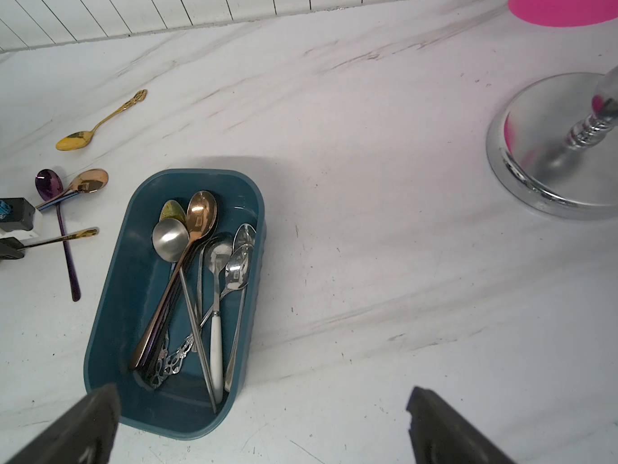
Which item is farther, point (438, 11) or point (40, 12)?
point (40, 12)

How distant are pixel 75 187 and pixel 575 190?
60.3 centimetres

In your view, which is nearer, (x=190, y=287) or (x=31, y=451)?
(x=31, y=451)

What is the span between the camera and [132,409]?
10.77 inches

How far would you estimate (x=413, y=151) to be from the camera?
38.1 cm

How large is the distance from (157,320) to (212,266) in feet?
0.283

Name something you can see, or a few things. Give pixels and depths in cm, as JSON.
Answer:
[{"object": "teal storage box", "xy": [121, 300], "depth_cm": 31.2}]

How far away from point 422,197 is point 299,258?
0.493ft

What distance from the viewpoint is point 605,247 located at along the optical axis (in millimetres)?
331

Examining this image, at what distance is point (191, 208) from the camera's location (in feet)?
1.135

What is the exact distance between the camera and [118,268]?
30.7cm

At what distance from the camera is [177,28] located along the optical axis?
514 millimetres

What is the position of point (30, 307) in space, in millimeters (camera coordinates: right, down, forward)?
(-390, 98, 365)

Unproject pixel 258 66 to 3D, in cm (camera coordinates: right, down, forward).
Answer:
(-7.9, -23.2, 45.0)

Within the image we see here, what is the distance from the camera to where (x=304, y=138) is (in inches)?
15.82

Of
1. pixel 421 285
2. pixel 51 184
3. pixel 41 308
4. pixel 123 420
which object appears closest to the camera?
pixel 123 420

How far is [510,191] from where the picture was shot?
35.4cm

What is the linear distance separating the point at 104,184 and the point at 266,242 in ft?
0.890
